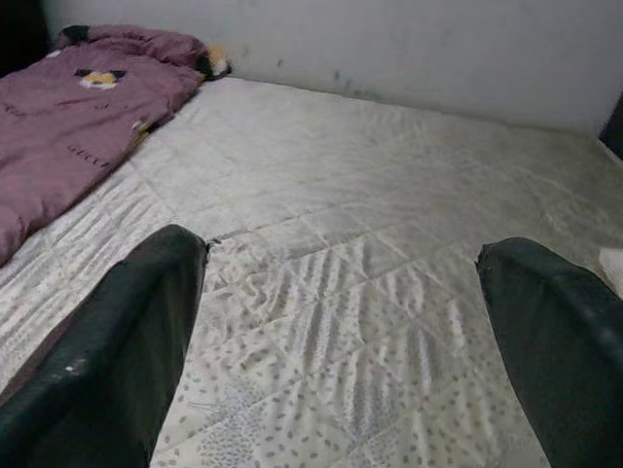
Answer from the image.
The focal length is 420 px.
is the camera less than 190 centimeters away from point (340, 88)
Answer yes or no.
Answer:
yes
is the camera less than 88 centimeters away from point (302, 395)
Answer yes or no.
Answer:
yes
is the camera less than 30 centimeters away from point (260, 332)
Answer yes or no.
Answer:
no
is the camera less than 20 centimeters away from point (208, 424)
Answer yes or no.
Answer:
no
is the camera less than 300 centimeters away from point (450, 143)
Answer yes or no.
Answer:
yes
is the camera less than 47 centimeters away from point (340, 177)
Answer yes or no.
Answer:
no
